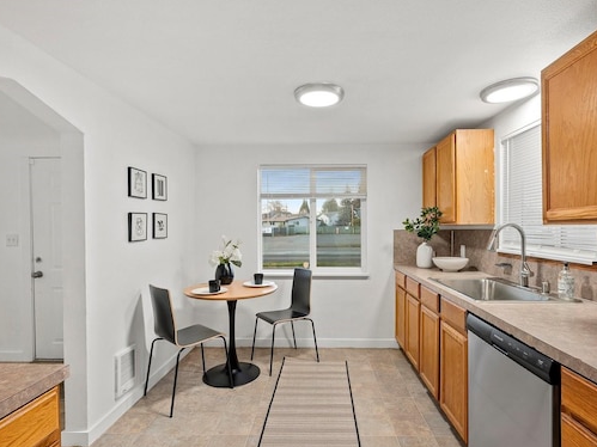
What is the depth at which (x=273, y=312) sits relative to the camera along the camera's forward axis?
11.9ft

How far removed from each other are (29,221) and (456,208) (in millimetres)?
4056

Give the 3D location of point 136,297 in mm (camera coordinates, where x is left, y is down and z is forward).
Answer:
(1269, 582, 2853)

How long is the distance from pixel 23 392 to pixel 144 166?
88.1 inches

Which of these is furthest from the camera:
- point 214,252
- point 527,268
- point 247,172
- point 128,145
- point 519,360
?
point 247,172

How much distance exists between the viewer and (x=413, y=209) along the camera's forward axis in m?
3.97

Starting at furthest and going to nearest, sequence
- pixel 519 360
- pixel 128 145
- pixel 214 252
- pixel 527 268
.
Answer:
pixel 214 252 → pixel 128 145 → pixel 527 268 → pixel 519 360

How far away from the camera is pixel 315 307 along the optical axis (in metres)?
4.05

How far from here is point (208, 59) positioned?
2.00 meters

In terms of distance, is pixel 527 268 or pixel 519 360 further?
pixel 527 268

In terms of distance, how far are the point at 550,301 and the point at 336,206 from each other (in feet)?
8.19

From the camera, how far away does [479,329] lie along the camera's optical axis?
1800 millimetres

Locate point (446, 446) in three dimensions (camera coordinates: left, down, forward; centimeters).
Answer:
(-92, 138, 215)

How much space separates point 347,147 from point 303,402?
104 inches

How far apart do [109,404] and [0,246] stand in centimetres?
221

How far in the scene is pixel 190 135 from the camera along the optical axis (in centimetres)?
373

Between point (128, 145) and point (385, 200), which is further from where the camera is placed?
point (385, 200)

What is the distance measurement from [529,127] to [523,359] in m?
1.81

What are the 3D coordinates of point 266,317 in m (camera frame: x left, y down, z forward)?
(0.31, 0.91, 3.44)

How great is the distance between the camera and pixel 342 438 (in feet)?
7.39

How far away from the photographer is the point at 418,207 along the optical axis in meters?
3.97

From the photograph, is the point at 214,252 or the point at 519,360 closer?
the point at 519,360

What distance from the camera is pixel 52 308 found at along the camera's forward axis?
3.63m
